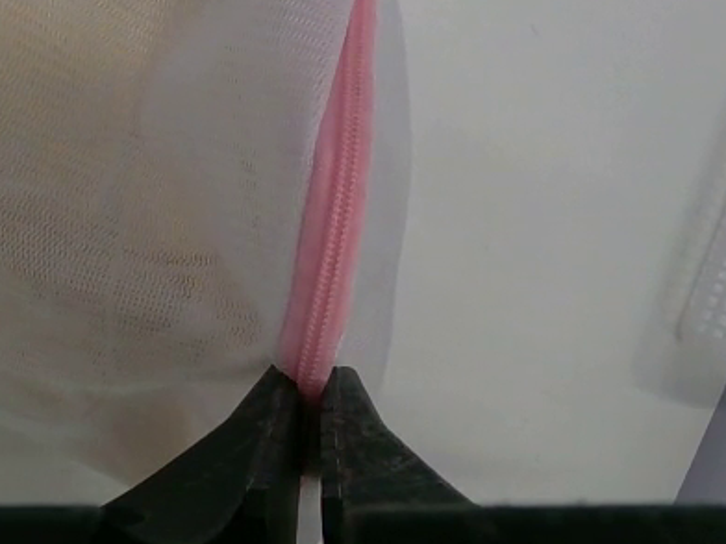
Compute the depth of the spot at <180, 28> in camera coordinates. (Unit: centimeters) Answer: Around 22.6 cm.
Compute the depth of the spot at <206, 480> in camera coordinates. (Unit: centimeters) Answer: Around 8.5 cm.
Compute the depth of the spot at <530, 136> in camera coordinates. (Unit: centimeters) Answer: Around 37.4 cm.
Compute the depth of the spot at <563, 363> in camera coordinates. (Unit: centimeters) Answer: Around 46.5 cm.
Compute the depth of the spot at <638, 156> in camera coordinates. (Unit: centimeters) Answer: Around 45.0 cm.
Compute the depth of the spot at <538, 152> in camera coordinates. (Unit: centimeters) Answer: Around 38.1 cm.
